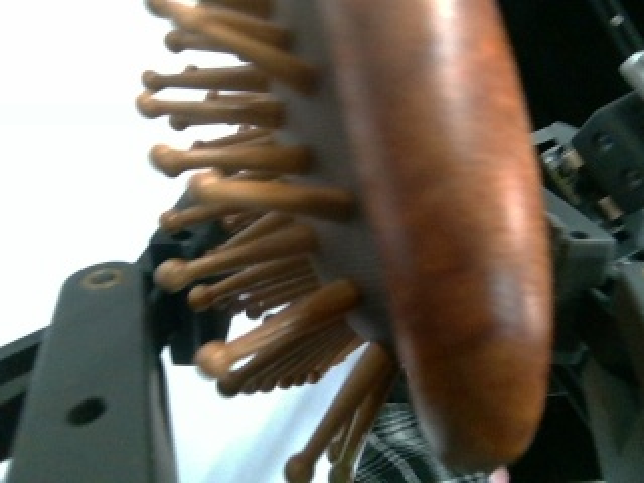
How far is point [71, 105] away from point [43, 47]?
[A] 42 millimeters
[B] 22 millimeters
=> [A]
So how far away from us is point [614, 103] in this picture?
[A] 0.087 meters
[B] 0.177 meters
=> [B]
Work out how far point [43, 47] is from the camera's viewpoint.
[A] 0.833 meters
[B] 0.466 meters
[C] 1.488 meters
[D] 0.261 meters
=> [D]
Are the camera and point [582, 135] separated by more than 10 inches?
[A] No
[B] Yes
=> [A]
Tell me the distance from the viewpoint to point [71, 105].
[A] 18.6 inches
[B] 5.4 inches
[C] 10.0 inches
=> [C]
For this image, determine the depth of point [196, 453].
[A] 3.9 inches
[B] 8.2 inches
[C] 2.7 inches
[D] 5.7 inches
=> [B]
